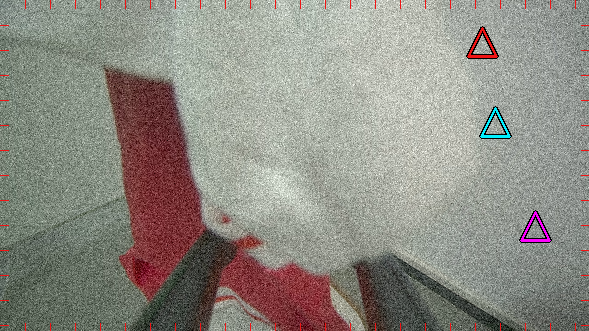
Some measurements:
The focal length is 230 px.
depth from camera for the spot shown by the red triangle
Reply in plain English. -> The distance from the camera to the spot shown by the red triangle is 330 mm.
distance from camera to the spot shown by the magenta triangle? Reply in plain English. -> In camera coordinates, the spot shown by the magenta triangle has a depth of 372 mm.
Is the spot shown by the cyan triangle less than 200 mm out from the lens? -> no
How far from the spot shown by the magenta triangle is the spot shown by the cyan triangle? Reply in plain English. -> A straight line from the spot shown by the cyan triangle to the spot shown by the magenta triangle would be 201 mm long.
